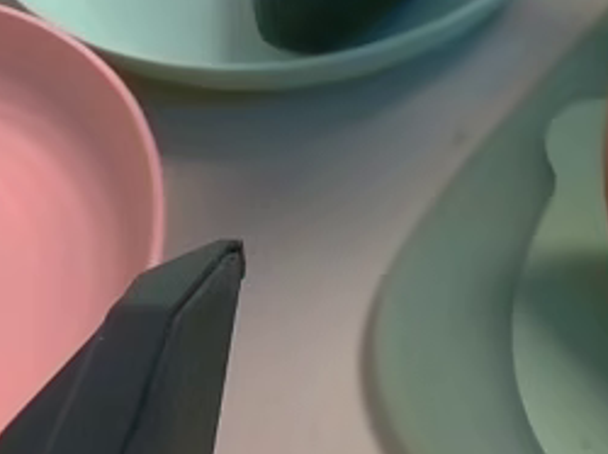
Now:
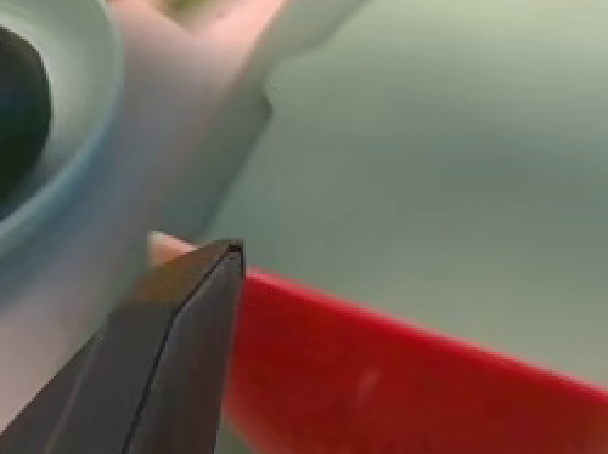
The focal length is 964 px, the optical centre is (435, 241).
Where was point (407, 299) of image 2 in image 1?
out of view
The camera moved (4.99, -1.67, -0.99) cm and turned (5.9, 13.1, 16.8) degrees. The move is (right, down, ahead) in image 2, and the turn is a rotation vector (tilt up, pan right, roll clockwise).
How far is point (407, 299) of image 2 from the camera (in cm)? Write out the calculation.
In image 1: out of view, so can't triangulate
Depth by eye ≈ 28.9 cm
